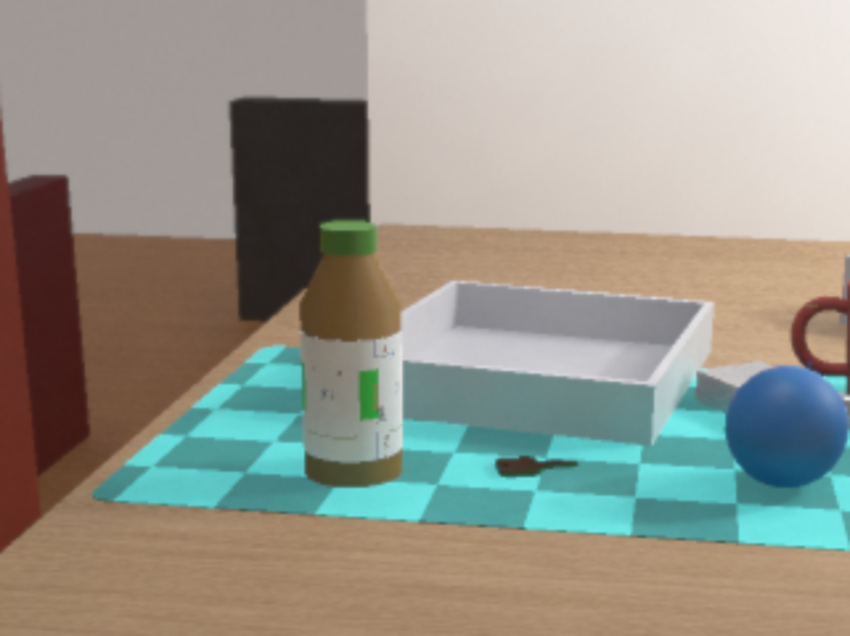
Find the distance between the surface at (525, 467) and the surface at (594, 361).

around 23.0 cm

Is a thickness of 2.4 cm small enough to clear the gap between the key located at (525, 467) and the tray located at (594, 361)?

yes

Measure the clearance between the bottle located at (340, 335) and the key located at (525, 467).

around 5.2 cm

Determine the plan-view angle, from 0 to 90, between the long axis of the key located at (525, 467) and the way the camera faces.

around 81 degrees

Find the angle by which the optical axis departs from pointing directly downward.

around 76 degrees

